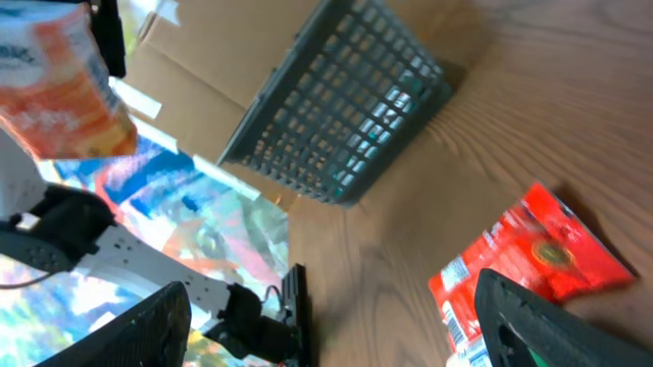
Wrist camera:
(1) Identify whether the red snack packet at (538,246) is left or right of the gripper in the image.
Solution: right
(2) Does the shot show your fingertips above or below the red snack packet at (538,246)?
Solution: below
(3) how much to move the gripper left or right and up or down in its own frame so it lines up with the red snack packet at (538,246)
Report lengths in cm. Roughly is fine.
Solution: right 18 centimetres and down 10 centimetres
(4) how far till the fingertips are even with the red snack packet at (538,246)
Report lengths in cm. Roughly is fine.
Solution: 16 centimetres
